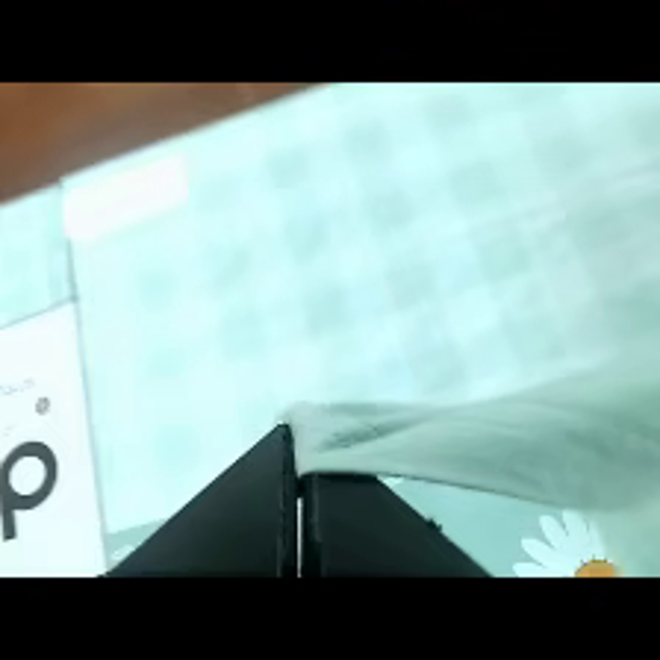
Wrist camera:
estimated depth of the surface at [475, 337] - 22.8 inches.
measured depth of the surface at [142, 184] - 28.3 inches.
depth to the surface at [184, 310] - 26.0 inches.
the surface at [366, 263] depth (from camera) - 24.7 inches.
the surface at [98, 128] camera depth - 29.8 inches.
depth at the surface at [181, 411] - 24.8 inches.
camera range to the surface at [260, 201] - 26.7 inches.
